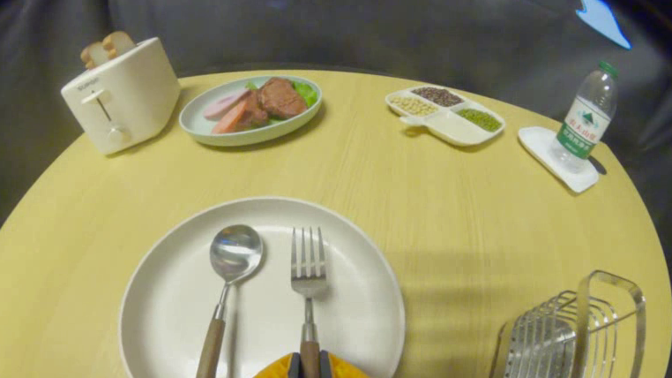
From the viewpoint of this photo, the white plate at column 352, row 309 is 19.8 cm away.
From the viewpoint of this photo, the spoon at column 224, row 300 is 18.9 cm away.
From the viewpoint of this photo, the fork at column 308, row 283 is 19.4 cm away.
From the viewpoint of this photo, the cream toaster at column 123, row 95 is 31.1 cm away.
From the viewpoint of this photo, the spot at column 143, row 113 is 35.5 cm away.
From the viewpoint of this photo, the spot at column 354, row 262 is 22.4 cm away.
